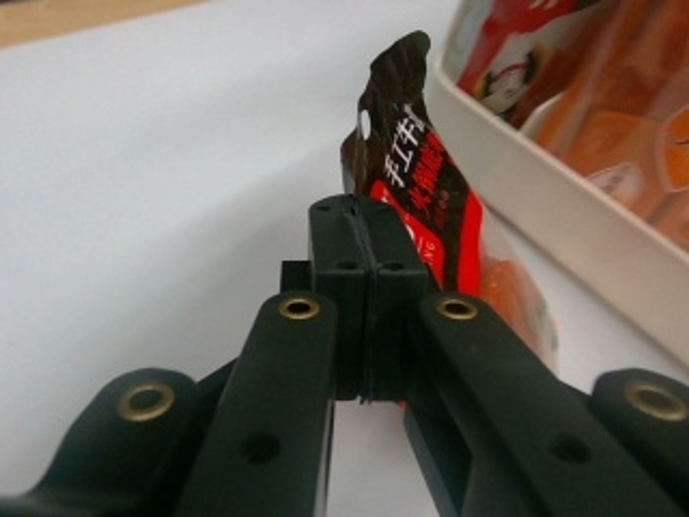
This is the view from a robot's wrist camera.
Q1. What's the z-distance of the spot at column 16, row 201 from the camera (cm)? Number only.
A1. 19.2

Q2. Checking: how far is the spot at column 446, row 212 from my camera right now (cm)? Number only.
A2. 13.5

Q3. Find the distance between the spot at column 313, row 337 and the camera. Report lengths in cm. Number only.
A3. 7.3

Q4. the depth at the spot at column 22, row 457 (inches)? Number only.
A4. 5.5

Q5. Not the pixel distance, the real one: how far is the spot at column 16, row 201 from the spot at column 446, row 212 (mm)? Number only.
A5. 180

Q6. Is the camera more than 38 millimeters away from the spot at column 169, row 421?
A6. Yes.

